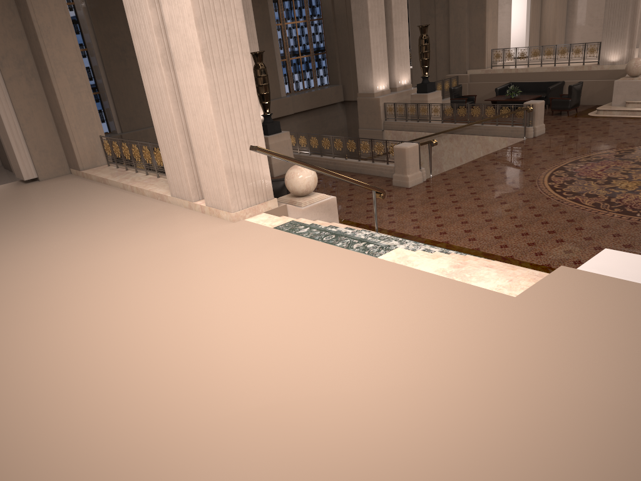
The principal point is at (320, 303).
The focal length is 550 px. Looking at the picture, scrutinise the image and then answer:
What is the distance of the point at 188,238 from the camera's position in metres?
6.98

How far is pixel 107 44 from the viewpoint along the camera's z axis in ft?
58.6

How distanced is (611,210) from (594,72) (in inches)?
395

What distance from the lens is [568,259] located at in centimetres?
732

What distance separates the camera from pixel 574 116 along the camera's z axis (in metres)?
15.6

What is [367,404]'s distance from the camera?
353 cm

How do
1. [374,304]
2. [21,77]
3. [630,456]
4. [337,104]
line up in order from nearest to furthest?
[630,456] → [374,304] → [21,77] → [337,104]

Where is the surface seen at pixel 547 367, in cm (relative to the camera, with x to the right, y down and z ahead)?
(150, 42, 365)

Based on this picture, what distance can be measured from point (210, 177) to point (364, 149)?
595 centimetres

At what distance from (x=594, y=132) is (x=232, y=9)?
1048cm

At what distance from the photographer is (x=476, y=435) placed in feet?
10.4

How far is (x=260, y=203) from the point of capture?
24.8 ft

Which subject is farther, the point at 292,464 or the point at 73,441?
the point at 73,441

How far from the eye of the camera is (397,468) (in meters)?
3.01

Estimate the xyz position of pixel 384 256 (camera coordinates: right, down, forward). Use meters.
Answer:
(0.65, -0.49, 5.68)

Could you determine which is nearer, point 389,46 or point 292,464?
point 292,464

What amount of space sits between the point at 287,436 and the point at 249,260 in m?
3.04

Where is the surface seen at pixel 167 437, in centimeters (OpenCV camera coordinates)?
(-97, 84, 348)

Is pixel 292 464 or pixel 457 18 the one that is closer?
pixel 292 464

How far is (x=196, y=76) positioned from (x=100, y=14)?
13.7 metres

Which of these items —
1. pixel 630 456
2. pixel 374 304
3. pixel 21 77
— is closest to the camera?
pixel 630 456

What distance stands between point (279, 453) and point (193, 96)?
5.23 meters

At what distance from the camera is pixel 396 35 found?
17025 mm
